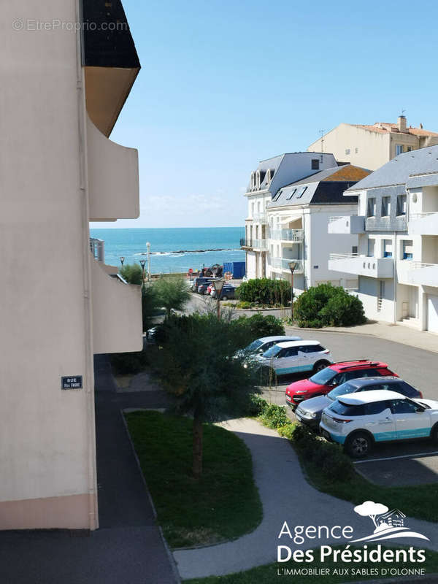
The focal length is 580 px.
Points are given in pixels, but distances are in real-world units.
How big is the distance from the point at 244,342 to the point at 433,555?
18.7ft

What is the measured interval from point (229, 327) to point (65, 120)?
5861 millimetres

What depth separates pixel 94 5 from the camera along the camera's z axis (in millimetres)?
10453

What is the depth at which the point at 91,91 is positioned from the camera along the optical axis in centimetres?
1242

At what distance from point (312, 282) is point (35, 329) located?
36293mm

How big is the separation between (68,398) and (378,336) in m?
24.9

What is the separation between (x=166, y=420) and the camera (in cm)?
1802

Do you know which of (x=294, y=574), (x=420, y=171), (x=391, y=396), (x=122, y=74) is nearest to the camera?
(x=294, y=574)

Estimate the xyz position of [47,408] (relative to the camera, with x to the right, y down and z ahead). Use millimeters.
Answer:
(-3031, 2053, 10211)

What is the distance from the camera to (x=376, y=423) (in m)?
15.4

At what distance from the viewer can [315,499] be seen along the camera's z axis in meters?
12.3

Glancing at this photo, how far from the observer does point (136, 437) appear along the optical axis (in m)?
16.1

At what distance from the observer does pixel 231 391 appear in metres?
12.9

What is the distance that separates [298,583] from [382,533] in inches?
98.6

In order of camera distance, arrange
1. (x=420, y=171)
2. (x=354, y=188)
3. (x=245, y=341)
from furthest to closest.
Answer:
(x=354, y=188), (x=420, y=171), (x=245, y=341)

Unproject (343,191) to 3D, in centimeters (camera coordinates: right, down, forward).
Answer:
(959, -773, 4462)

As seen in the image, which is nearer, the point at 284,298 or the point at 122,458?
the point at 122,458

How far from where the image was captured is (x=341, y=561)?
31.0 feet

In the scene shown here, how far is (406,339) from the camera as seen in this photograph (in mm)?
30906

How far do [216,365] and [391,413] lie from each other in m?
5.71

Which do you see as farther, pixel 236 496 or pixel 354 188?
pixel 354 188

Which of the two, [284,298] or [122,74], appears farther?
[284,298]

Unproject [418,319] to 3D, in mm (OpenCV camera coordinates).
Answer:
(11612, 1592, 33688)
